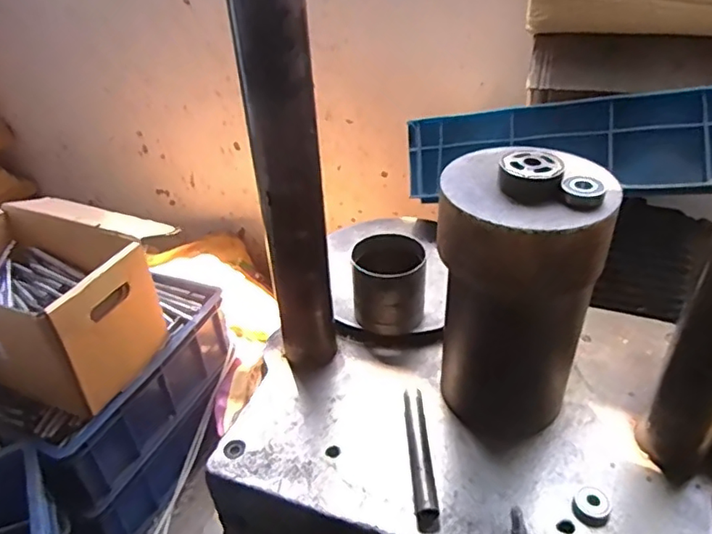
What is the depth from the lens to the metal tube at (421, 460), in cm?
54.2
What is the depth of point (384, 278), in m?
0.640
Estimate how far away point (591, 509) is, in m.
0.490
